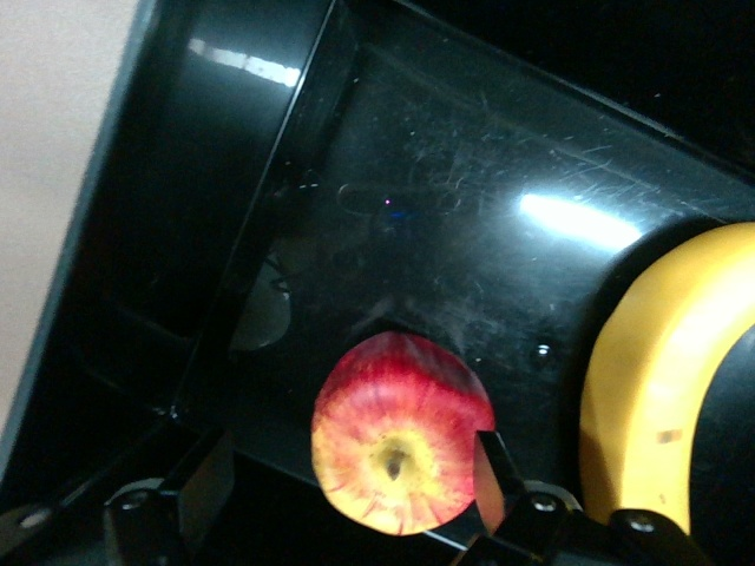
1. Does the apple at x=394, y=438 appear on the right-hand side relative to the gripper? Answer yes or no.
yes
